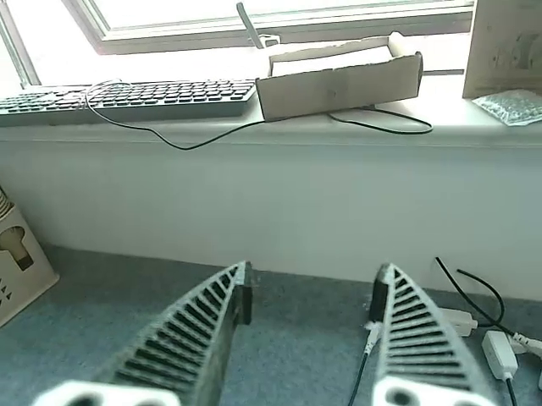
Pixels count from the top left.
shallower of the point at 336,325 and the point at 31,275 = The point at 336,325
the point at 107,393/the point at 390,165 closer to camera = The point at 107,393
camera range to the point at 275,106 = 44.1 centimeters
